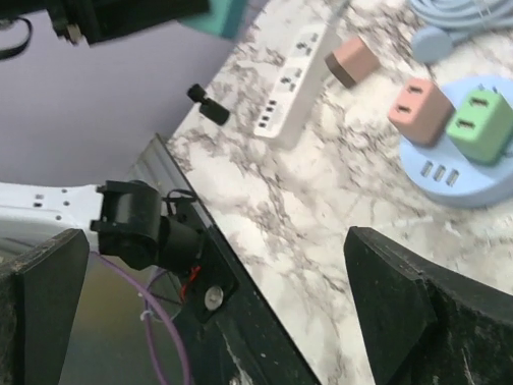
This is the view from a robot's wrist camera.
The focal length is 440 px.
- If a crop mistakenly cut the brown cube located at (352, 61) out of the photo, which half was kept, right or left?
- Left.
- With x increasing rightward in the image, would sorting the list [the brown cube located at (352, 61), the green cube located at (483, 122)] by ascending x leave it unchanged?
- Yes.
